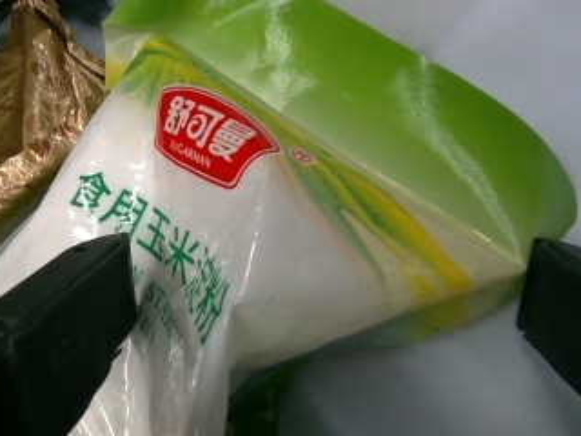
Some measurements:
Tell me: the point at <51, 306> or the point at <149, 220>, which is nearer the camera? Return JSON. Answer: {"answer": "point at <51, 306>"}
What's the depth of the point at <95, 324> in this frame? I need it in centimetres. Return JSON. Answer: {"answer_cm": 6.7}
Determine the distance from the point at <95, 324> to the point at <196, 358>. I need it in centimetres. Return JSON. Answer: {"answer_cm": 1.9}
I'd like to know the distance between the point at <460, 356> and the point at <149, 220>. I need it in centimetres. Return JSON. Answer: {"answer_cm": 7.8}
Which object has the greater depth, the point at <460, 356> or the point at <265, 260>? Return JSON. Answer: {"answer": "point at <460, 356>"}
What distance is there between the point at <51, 306> and the point at <474, 262>? I need it in centimetres. Return JSON. Answer: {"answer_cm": 7.4}
Tell me how far into the scene the point at <474, 262> sits, measured from the camera. I need it in centimetres. Return JSON. Answer: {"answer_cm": 7.7}
